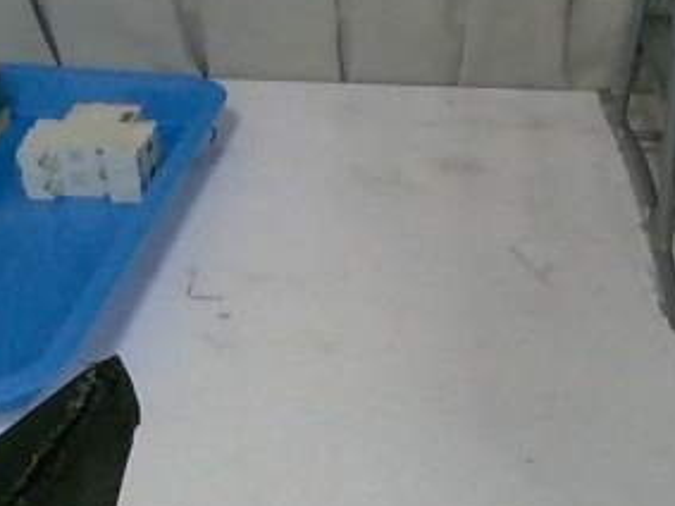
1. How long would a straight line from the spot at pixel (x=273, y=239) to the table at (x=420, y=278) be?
Approximately 3.7 inches.
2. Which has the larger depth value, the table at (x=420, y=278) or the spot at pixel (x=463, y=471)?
The table at (x=420, y=278).
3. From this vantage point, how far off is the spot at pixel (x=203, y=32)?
Looks like 28.1 inches.
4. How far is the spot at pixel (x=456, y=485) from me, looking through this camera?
It's 16.5 inches away.
